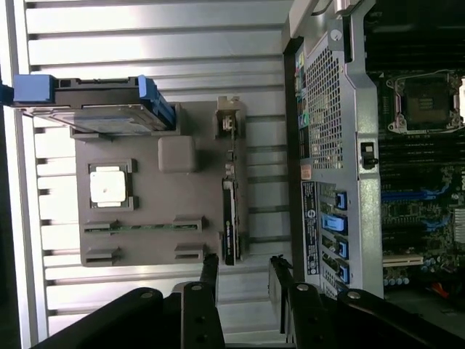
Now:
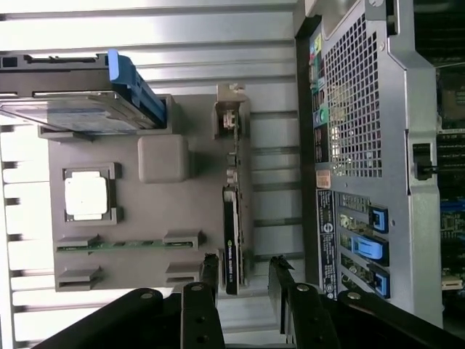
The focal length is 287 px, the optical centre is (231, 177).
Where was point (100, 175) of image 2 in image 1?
[120, 169]
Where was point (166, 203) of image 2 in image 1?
[174, 193]
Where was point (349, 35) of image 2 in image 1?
[321, 56]
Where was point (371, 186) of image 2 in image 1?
[336, 175]
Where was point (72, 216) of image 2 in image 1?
[96, 203]
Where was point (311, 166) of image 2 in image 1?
[296, 162]
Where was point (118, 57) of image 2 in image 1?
[146, 79]
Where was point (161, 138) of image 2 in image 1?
[174, 139]
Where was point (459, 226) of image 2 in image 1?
[422, 212]
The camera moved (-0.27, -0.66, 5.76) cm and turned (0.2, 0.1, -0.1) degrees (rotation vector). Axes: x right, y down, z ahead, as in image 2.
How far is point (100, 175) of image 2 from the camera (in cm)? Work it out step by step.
Same point in image 1: (120, 169)
Lens distortion: small
With the camera's turn undone = (120, 169) rotated by (-0.2, -0.1, 0.1) degrees = (119, 170)
Shift in x = 119 - 100 = 19 px
Pixels from centre = 119 - 231 = -112 px
Depth = (focal length × move right - pixels from centre × move ahead) / shift = (287 × (-0.27) - (-112) × 5.76) / 19 = (-77.49 - (-645.12)) / 19 = 567.63 / 19 = 29.9 cm
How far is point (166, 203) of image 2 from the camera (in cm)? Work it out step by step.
Same point in image 1: (174, 193)
Lens distortion: small
With the camera's turn undone = (174, 193) rotated by (-0.2, -0.1, 0.1) degrees = (173, 194)
Shift in y = 194 - 203 = -9 px, too small to triangulate
Depth ≈ 31.1 cm
